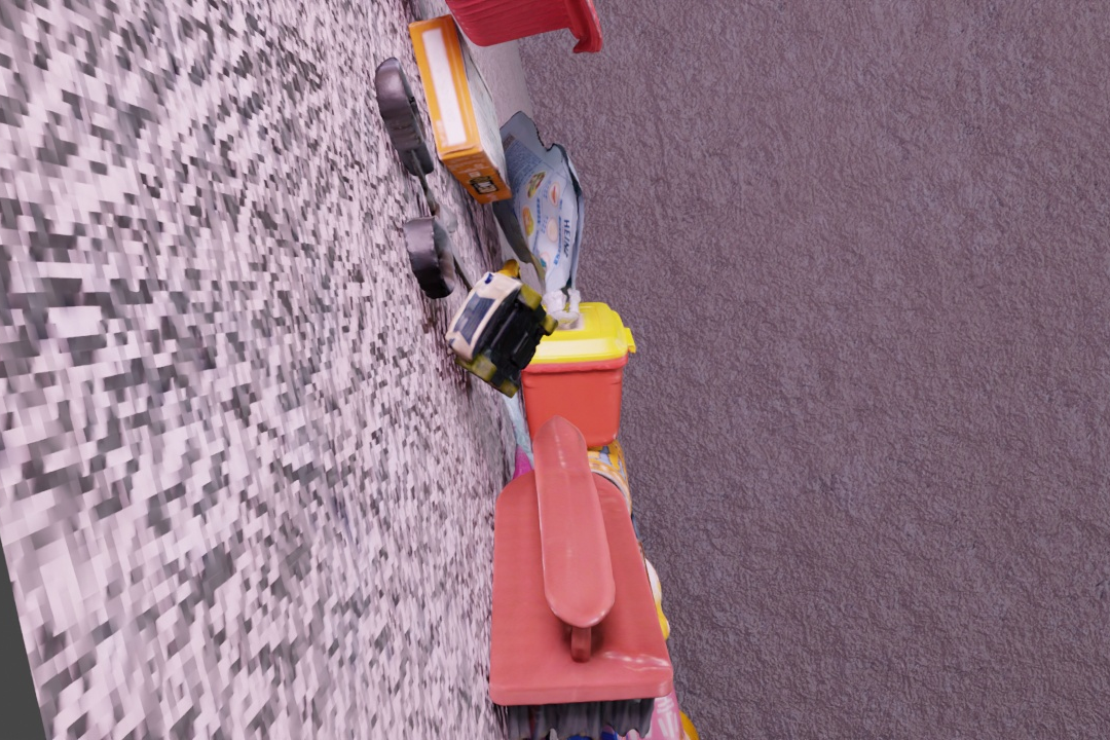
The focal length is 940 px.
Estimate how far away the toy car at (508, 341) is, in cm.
39.9
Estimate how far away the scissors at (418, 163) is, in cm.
41.7
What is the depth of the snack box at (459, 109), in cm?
56.9
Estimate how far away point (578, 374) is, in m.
0.595
